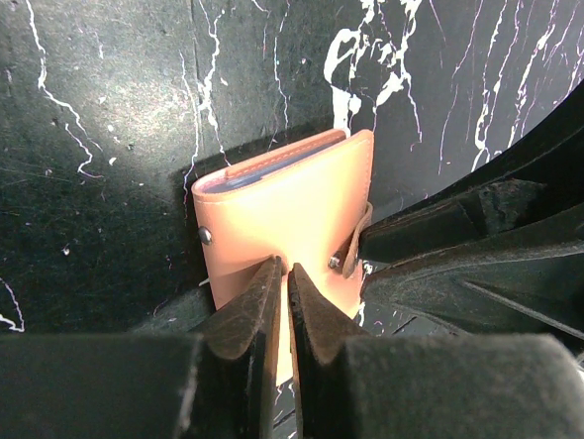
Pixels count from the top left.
Q1. From pixel (240, 277), how far is pixel (237, 212) (centimeters)?
A1. 2.8 centimeters.

Q2. Not the pixel distance, the real one: how far is pixel (248, 368) from pixel (185, 321) (centimeters)?
A2. 9.8 centimeters.

Q3. How far away from the viewer does pixel (148, 229) sit (centimeters)?
A3. 12.4 centimeters.

Q4. How far back from pixel (248, 368) is pixel (240, 277) along the optical axis (centimeters)?
A4. 7.9 centimeters.

Q5. Would you say pixel (61, 161) is behind pixel (235, 86), depth-wise, from the camera's view? (Y/N)
A5. N.

Q6. does pixel (237, 212) sit further than 7 centimeters away from the lens
(Y/N)
A6. Y.

Q7. How distant is pixel (61, 161) from pixel (148, 229) (centimeters)?
A7. 3.4 centimeters.

Q8. the camera and pixel (185, 321) less than 31 centimeters apart? (Y/N)
A8. Y.

